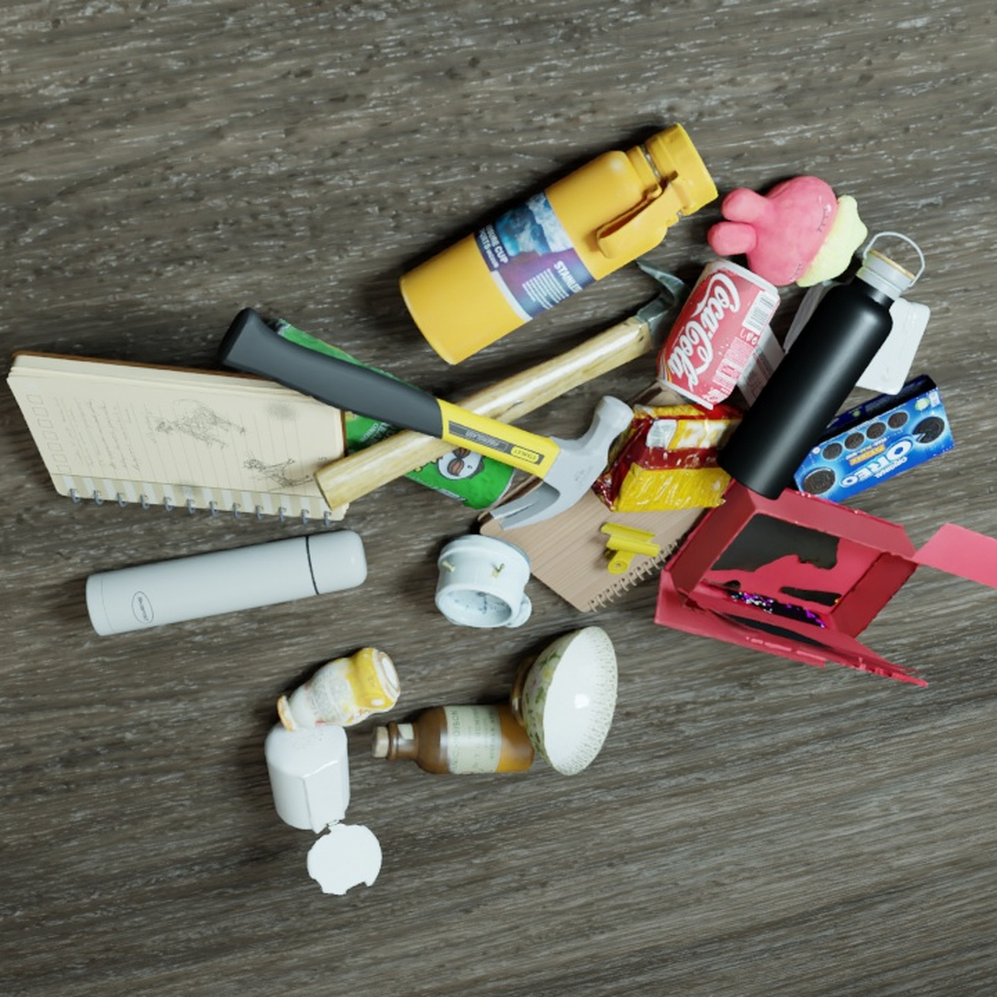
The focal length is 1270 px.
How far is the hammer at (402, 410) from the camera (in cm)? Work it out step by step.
Opposite edges: (219, 355), (608, 449)
Real size parallel to the image plane: about 28.7 cm
Size in pixels = sqrt((608 - 219)^2 + (449 - 355)^2) = 400 px
Distance from the camera = focal length * real size / size in pixels = 1270 * 28.7 / 400 = 91.1 cm
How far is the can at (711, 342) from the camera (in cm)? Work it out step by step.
Opposite edges: (749, 270), (685, 397)
Real size parallel to the image plane: about 11.1 cm
Size in pixels = sqrt((749 - 685)^2 + (397 - 270)^2) = 142 px
Distance from the camera = focal length * real size / size in pixels = 1270 * 11.1 / 142 = 99.3 cm
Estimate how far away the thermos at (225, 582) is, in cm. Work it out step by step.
Opposite edges: (87, 606), (365, 557)
Real size parallel to the image plane: about 23.8 cm
Size in pixels = sqrt((365 - 87)^2 + (606 - 557)^2) = 282 px
Distance from the camera = focal length * real size / size in pixels = 1270 * 23.8 / 282 = 107.2 cm
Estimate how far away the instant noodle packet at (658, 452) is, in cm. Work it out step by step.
Opposite edges: (593, 485), (729, 484)
Real size parallel to the image plane: about 11.4 cm
Size in pixels = sqrt((729 - 593)^2 + (485 - 484)^2) = 136 px
Distance from the camera = focal length * real size / size in pixels = 1270 * 11.4 / 136 = 106.5 cm
